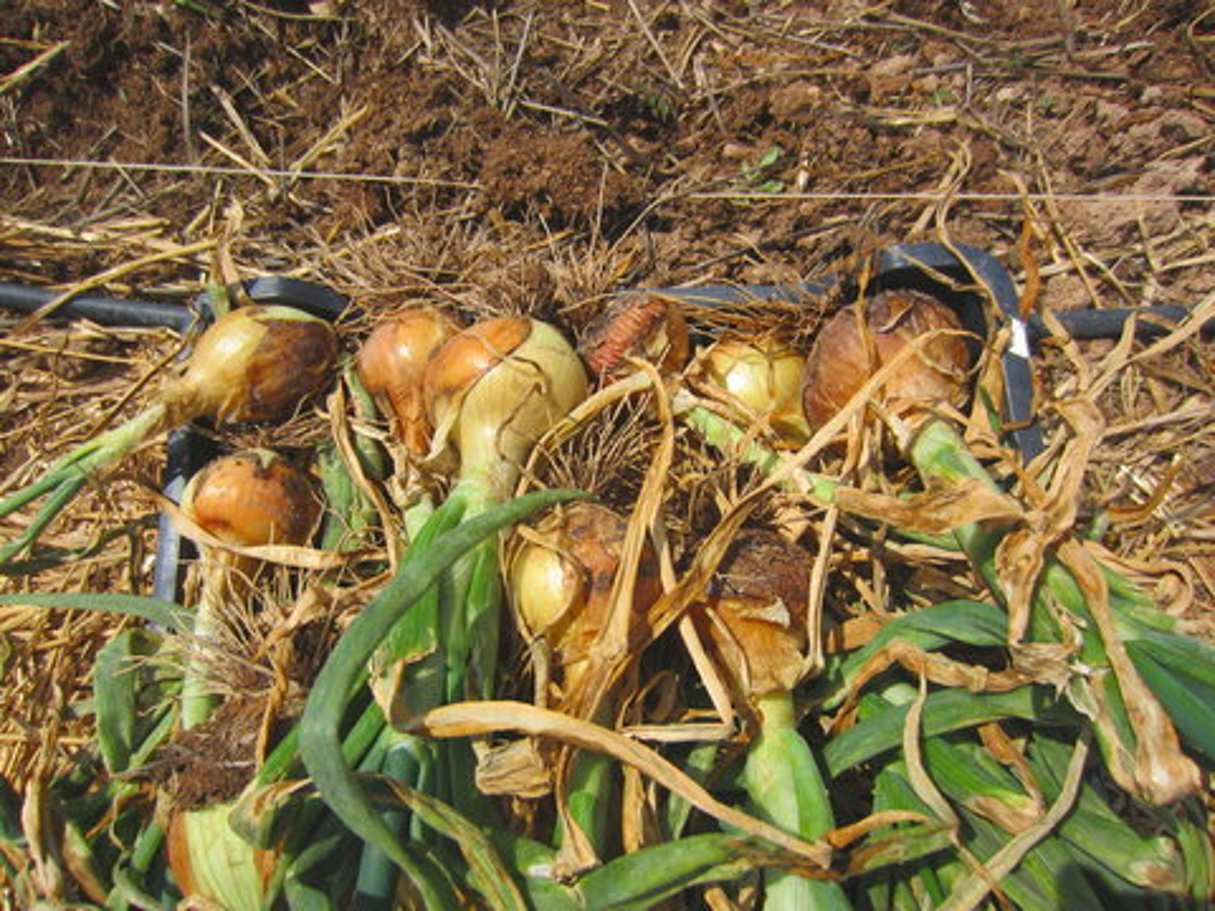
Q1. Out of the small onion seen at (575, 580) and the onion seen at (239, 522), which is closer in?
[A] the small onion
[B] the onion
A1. A

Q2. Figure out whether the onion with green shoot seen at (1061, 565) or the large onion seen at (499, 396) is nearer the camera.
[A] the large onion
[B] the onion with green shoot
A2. B

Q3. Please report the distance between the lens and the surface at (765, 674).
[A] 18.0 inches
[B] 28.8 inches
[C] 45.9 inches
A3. A

